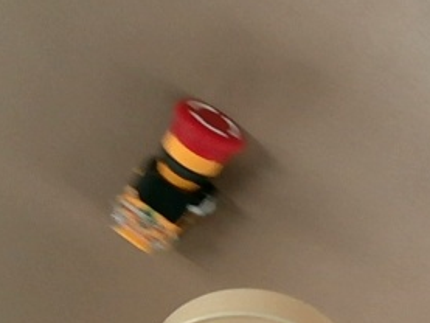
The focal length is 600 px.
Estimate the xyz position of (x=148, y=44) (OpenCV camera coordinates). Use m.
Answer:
(-0.033, -0.060, 0.320)

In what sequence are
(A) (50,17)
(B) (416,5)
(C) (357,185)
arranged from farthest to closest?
(A) (50,17) → (C) (357,185) → (B) (416,5)

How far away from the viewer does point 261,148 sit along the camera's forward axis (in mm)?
316

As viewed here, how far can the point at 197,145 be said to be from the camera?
289 mm

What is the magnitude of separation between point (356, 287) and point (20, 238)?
0.639ft

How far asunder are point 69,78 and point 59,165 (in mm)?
49

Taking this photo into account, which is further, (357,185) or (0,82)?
(0,82)

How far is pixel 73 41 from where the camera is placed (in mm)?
330

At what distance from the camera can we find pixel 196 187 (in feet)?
1.007

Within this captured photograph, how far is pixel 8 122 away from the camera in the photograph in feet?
1.145

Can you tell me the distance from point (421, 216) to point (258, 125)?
9.7 cm

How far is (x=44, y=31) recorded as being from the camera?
333mm

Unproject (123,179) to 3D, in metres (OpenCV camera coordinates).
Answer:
(-0.049, 0.010, 0.338)

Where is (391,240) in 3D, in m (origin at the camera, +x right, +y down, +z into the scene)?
(0.093, 0.041, 0.307)

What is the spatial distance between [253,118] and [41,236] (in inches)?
5.66

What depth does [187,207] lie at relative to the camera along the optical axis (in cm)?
30.4

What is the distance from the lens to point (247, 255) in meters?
0.329

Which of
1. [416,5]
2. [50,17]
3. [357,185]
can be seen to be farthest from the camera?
[50,17]

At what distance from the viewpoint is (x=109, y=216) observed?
345 mm

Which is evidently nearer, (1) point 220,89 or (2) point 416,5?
(2) point 416,5

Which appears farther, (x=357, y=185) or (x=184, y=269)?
(x=184, y=269)

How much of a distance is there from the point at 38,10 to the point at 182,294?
171 millimetres

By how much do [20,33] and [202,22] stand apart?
9.9 cm
